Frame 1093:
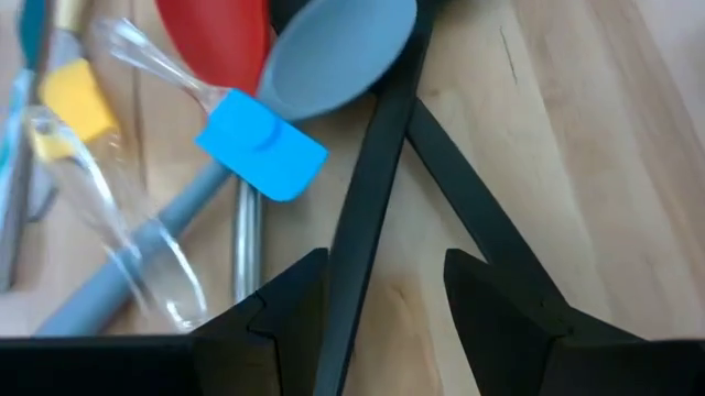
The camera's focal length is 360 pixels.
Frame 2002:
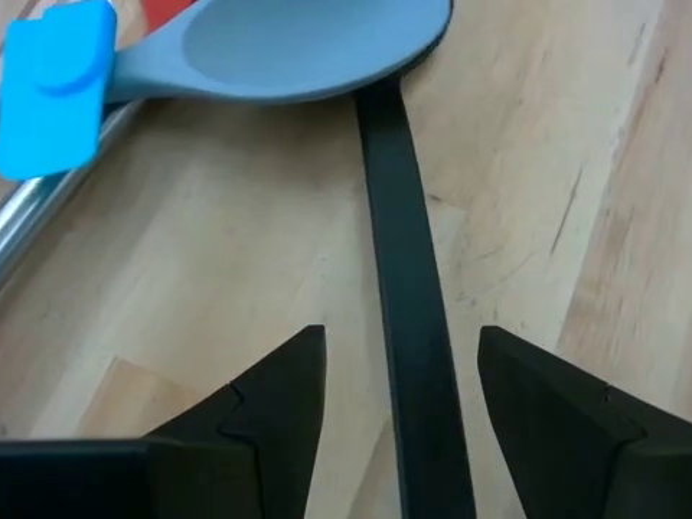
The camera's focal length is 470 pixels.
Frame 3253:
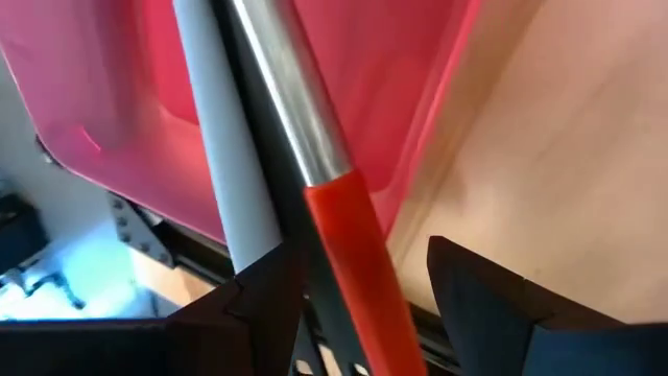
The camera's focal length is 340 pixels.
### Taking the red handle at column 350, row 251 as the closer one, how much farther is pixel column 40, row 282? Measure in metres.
The front-to-back separation from the red handle at column 350, row 251 back to pixel column 40, row 282 is 3.001 m.

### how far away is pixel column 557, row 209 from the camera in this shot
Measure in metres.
Measured from the camera, pixel column 557, row 209 is 0.160 m away.

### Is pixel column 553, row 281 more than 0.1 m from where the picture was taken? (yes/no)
yes

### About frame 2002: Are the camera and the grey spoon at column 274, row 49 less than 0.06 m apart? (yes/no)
no

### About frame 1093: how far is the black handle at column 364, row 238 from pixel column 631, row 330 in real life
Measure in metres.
A straight line from pixel column 631, row 330 to the black handle at column 364, row 238 would be 0.140 m long.

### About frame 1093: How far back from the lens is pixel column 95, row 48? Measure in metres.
From where the picture was taken, pixel column 95, row 48 is about 0.202 m away.

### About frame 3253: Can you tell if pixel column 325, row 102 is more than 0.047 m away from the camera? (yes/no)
yes

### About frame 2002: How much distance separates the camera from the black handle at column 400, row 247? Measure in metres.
The picture puts the black handle at column 400, row 247 at a depth of 0.143 m.

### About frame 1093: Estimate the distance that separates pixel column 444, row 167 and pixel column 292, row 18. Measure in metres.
The estimated distance from pixel column 292, row 18 to pixel column 444, row 167 is 0.108 m.

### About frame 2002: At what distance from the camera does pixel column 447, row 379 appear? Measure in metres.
Pixel column 447, row 379 sits 0.128 m from the camera.

